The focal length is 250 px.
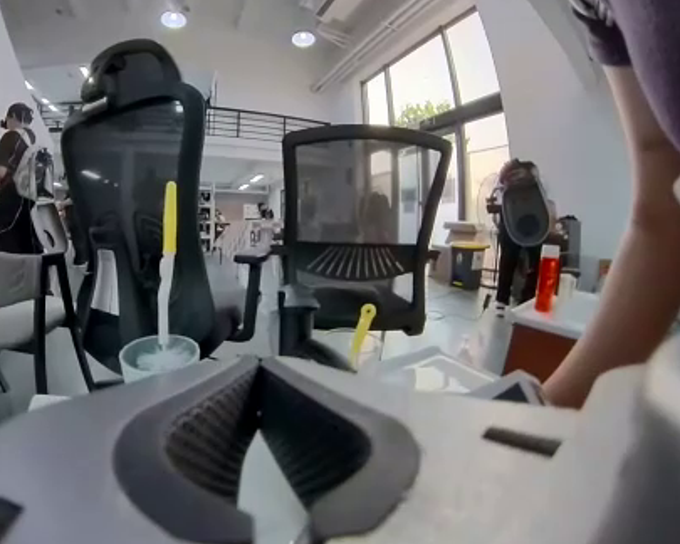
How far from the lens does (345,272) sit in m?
0.809

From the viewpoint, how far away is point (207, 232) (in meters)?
5.013

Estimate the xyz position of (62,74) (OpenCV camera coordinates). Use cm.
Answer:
(-549.0, -409.0, 219.4)

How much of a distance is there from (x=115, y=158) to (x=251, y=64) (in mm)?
6134

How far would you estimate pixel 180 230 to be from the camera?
1.496 feet

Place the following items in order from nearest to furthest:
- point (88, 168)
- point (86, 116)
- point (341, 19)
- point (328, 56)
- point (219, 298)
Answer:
point (86, 116), point (88, 168), point (219, 298), point (341, 19), point (328, 56)

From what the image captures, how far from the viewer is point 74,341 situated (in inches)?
19.31

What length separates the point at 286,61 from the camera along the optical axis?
4.787 m

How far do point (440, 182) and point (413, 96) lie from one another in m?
5.021

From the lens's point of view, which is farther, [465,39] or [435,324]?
[465,39]

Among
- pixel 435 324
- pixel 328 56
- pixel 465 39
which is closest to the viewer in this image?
pixel 435 324

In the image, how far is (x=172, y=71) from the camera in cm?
36.9

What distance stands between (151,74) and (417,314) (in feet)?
3.269

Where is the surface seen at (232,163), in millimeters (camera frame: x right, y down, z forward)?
(-2391, -2505, 5124)

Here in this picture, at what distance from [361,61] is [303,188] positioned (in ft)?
19.099

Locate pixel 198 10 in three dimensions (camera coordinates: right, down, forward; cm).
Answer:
(-259.0, -560.7, 313.2)

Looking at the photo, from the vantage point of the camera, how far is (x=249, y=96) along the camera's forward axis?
4.709 m

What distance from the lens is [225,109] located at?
448.9cm

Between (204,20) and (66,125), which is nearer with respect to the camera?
(66,125)

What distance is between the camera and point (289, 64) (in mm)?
4867

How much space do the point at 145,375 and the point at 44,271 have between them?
1.829ft

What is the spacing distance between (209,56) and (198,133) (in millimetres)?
6049

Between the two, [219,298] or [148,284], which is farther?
[219,298]
